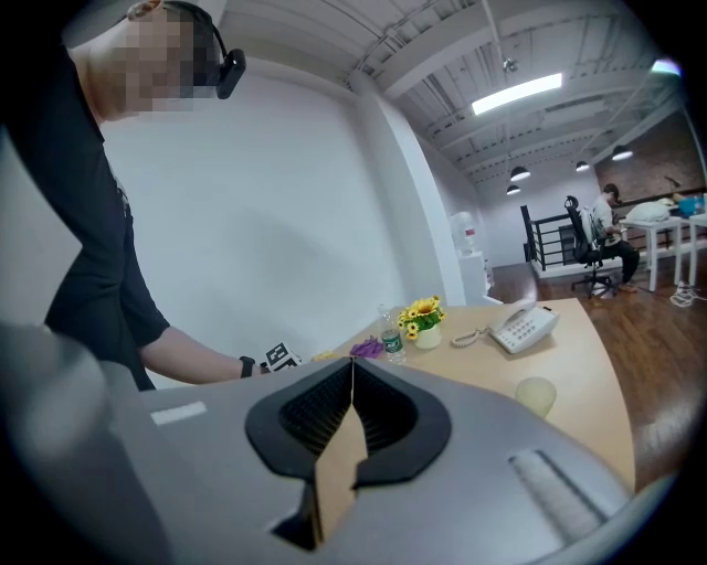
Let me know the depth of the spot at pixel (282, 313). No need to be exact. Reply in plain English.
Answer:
Looks like 683 millimeters.
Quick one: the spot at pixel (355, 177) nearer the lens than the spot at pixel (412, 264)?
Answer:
Yes.
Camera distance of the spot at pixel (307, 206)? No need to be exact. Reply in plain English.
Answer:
Roughly 814 millimeters.
